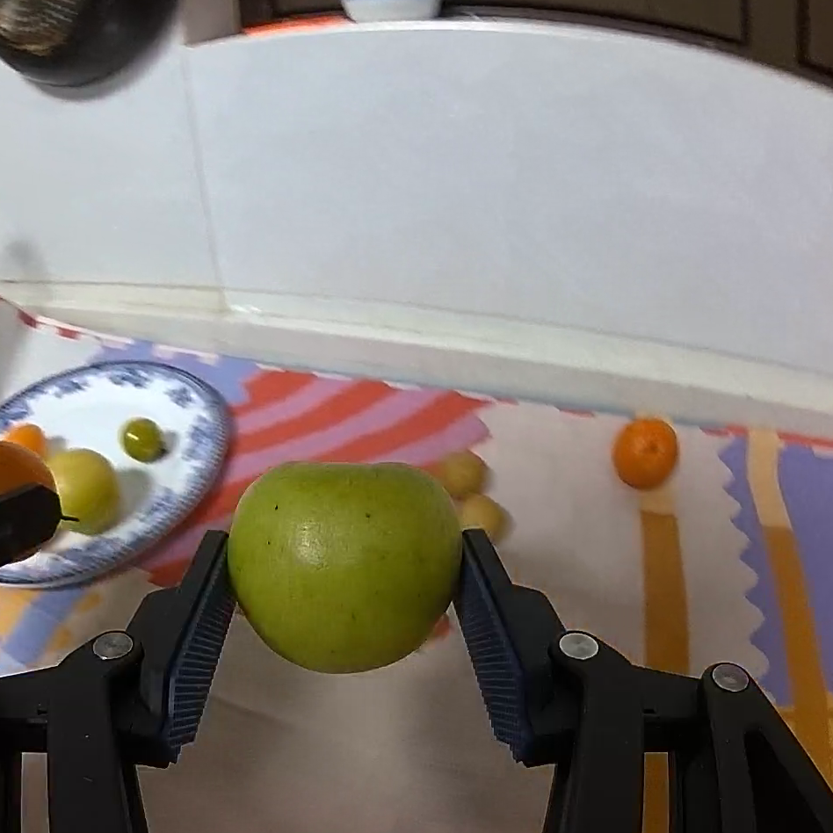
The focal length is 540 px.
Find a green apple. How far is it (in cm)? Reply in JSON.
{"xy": [344, 559], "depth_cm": 9.6}
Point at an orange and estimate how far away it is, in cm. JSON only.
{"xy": [646, 448], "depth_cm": 27.5}
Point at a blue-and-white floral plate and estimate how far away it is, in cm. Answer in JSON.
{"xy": [80, 408], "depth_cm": 38.6}
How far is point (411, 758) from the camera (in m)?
0.183
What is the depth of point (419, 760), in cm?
18.3
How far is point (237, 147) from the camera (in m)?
0.330
